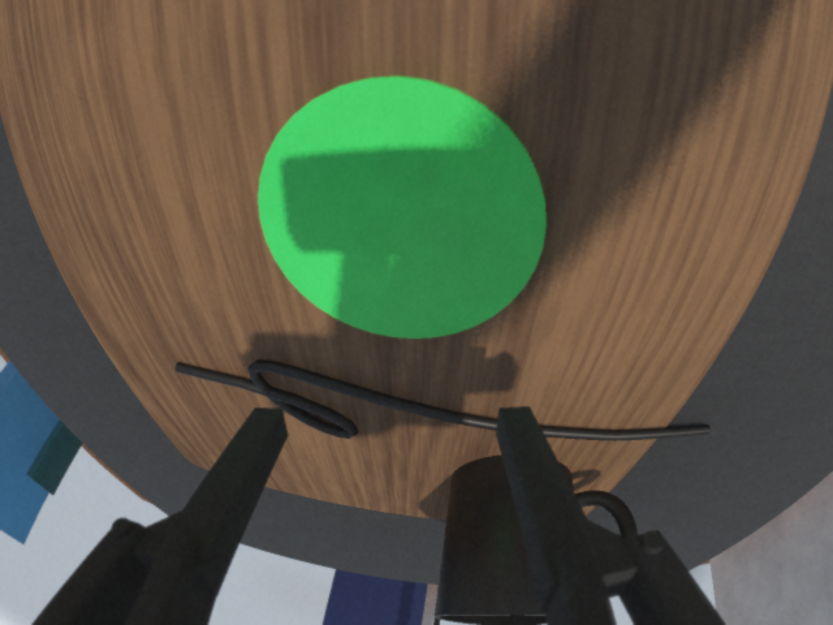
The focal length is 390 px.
Compute the up-down displacement of the mug at <496, 548> from the gripper's pointing axis in the gripper's own frame. Roughly is fine.
4 in down
Point <389, 360>: still ahead of the fingertips after they advance 5 in in the direction they face?
No
What distance along the pointing axis separates the jaws from point <332, 524>? Roughly is fine.
7 in
The distance from the gripper fingertips to point <643, 503> is what? Roughly is fine.
10 in
how much to nudge the hand left or right for the mug at <496, 548>
Roughly is fine.
2 in right
Relative to the gripper, where exactly is the coaster at <402, 207>: left/right, above/below, ahead/behind? Roughly is fine.
0 in right; 2 in up; 1 in forward
